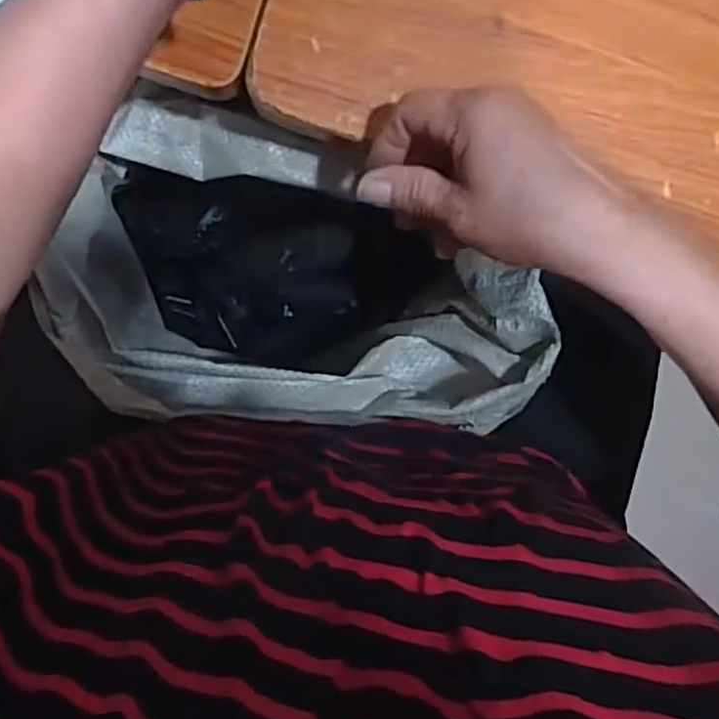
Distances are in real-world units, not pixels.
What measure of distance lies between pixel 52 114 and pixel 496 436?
34.5cm

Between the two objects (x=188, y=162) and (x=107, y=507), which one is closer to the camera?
(x=107, y=507)

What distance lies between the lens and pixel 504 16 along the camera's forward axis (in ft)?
1.278

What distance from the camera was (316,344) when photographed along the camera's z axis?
727mm

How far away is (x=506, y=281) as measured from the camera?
46.1 centimetres

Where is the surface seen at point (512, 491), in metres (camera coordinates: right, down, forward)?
(0.073, 0.064, 0.349)

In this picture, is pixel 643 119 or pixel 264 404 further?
pixel 264 404

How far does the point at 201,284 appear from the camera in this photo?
73.3 centimetres

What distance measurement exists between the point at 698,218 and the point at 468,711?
11.86 inches

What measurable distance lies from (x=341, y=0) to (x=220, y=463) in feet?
0.829

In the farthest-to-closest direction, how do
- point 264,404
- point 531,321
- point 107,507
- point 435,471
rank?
point 264,404 > point 531,321 > point 435,471 > point 107,507

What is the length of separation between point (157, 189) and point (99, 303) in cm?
34.2

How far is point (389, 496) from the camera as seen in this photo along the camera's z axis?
0.340 metres

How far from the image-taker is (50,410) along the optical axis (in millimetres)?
454

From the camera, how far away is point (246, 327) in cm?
72.1

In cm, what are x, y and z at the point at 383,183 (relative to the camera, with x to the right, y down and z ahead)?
(1.2, -8.7, 35.4)

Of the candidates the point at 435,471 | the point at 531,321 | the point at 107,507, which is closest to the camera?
the point at 107,507

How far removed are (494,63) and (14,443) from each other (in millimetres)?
360

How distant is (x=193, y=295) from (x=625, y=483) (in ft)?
1.461

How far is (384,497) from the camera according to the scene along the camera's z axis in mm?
339

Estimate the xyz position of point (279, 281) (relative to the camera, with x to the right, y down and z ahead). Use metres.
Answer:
(-0.082, -0.079, 0.726)

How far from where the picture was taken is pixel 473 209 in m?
0.329

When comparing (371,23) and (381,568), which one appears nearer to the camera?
(381,568)
